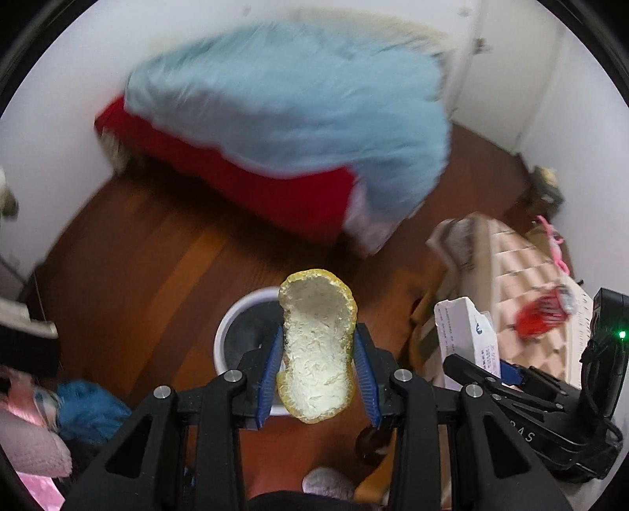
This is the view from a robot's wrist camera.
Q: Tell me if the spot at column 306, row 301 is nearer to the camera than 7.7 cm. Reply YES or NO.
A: NO.
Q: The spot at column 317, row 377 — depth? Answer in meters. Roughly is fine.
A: 0.11 m.
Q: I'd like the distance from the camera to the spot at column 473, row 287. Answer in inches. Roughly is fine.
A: 14 in.
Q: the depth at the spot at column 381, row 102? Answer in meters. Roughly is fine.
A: 0.43 m.
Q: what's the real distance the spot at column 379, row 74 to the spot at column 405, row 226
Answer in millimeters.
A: 624 mm.
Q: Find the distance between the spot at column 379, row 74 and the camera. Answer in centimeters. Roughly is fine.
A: 57 cm.
